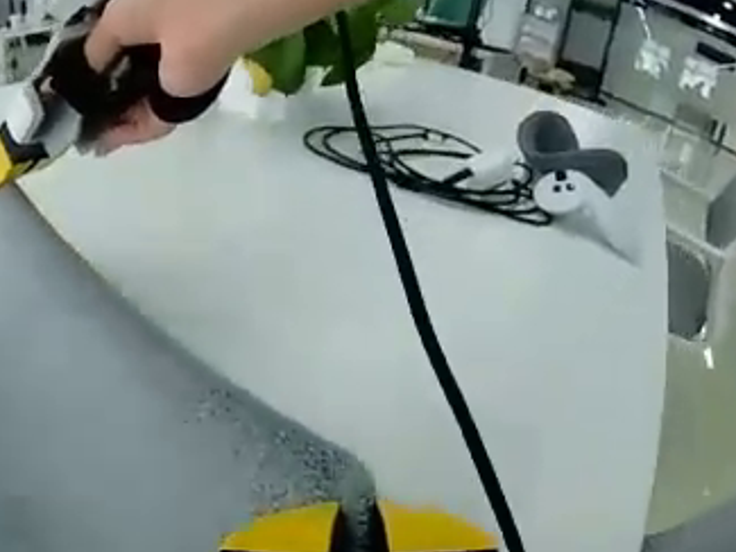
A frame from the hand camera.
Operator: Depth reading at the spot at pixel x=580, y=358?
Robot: 30.5 centimeters from the camera.
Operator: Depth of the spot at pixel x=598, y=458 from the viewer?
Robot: I'd estimate 23.2 centimeters.
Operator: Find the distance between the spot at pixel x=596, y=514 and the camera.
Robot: Looks like 19.9 centimeters.
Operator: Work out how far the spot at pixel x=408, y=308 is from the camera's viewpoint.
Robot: It's about 32.2 centimeters away.
